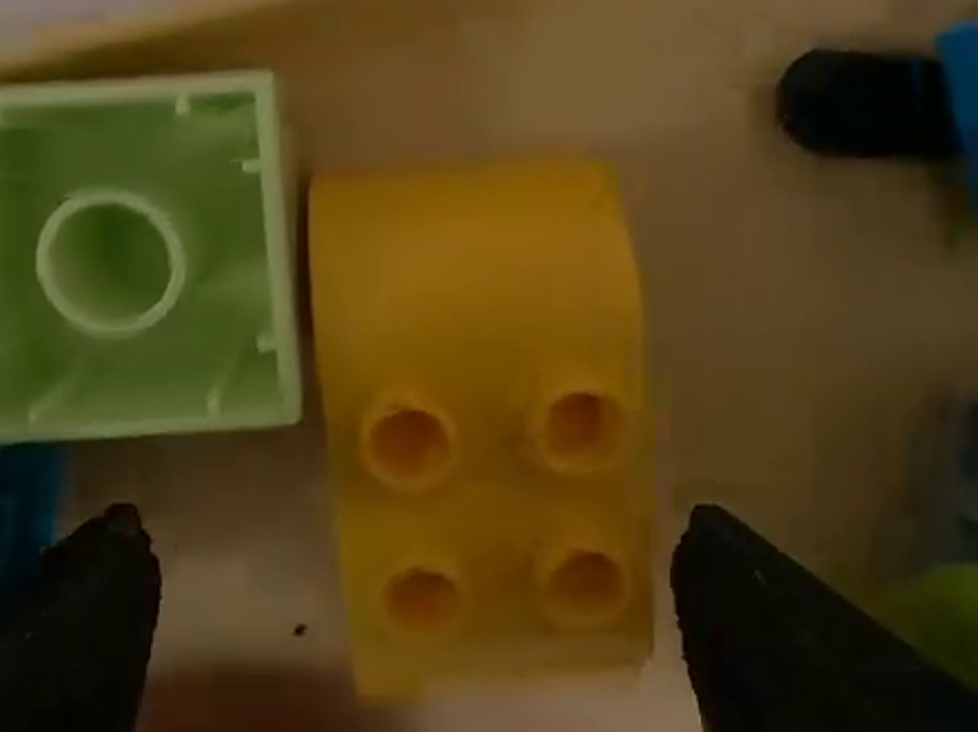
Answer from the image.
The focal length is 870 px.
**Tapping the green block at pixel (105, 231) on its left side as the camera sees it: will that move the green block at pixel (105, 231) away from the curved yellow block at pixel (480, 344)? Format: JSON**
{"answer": "no"}

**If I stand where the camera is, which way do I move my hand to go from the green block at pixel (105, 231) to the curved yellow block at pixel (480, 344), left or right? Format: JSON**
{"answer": "right"}

